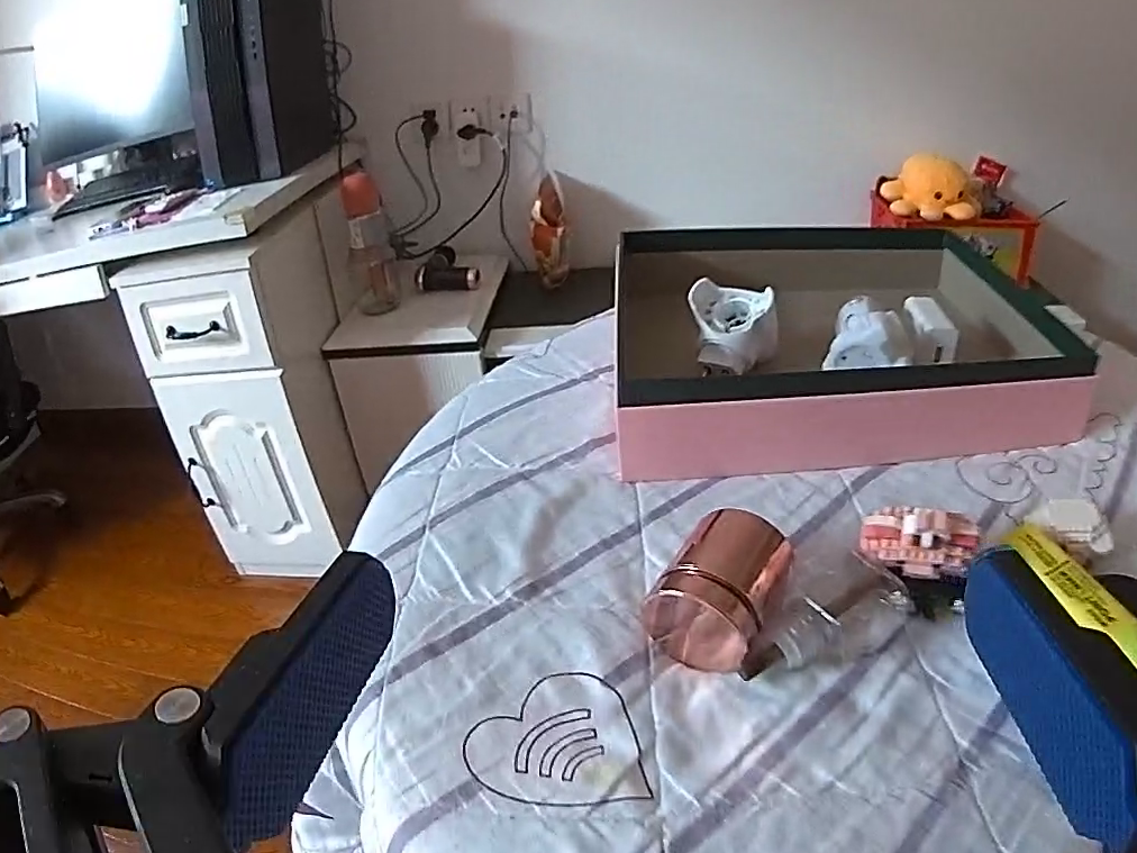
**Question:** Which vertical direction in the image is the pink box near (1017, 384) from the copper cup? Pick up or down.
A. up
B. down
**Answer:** A

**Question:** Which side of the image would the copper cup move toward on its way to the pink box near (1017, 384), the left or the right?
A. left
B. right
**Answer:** B

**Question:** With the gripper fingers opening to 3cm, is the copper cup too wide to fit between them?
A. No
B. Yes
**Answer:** B

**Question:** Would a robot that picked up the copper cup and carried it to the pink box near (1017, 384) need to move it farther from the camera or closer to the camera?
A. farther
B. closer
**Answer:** A

